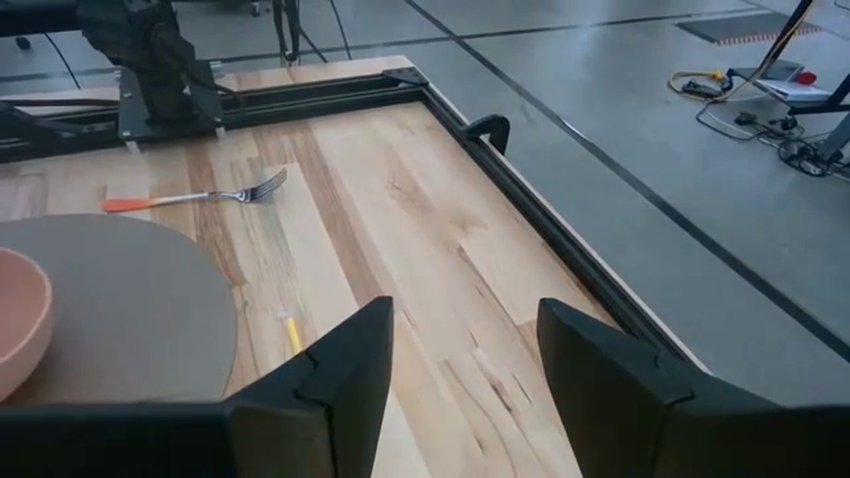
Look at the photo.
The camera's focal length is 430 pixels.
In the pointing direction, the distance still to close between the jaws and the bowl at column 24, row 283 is 205 mm.
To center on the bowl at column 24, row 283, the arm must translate left.
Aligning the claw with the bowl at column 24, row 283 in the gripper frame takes 328 mm to the left and 93 mm down.
